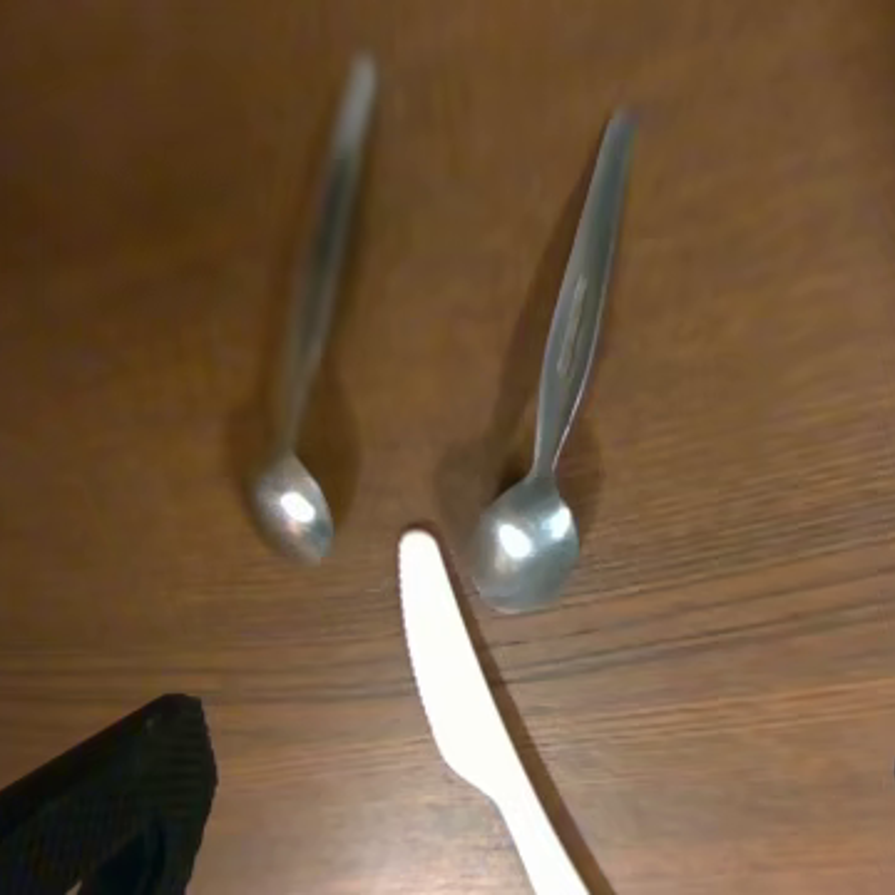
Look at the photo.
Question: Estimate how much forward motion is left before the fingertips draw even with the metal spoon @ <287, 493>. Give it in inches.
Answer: 5.2 in forward.

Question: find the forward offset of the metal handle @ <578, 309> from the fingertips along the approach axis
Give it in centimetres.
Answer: Estimated 13.0 cm.

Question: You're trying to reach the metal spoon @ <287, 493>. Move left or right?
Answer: It's left for the metal spoon @ <287, 493>.

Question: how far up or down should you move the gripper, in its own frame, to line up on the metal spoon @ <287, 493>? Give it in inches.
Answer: You'd move 1.6 in down.

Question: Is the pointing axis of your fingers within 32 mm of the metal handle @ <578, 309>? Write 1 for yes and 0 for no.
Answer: 1

